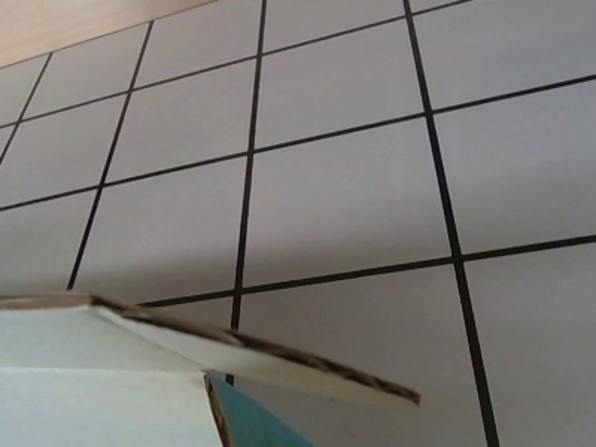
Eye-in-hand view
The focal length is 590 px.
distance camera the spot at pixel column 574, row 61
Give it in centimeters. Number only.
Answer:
32.3
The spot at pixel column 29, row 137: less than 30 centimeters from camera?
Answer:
No
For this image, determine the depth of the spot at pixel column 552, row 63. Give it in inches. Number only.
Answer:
12.9
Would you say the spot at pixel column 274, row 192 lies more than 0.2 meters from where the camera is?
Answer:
Yes
